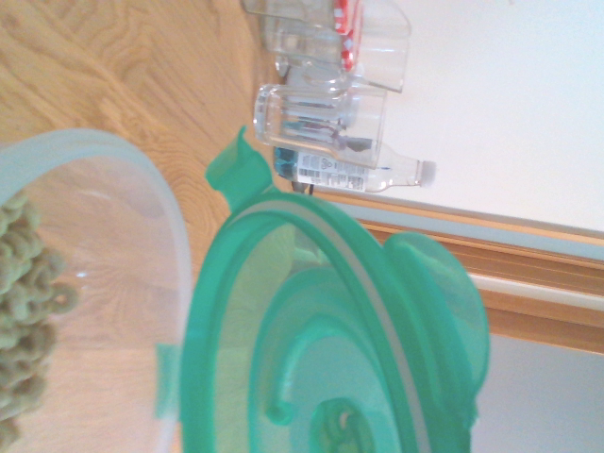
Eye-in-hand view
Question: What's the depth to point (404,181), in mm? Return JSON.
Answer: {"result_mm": 733}

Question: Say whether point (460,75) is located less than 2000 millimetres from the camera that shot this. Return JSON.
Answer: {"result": true}

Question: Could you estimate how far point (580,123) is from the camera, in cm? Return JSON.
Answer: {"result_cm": 96.1}

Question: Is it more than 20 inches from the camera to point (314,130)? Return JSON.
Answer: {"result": true}

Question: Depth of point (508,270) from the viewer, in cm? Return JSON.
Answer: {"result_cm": 216.8}

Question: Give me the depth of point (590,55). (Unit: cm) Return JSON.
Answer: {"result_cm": 86.6}

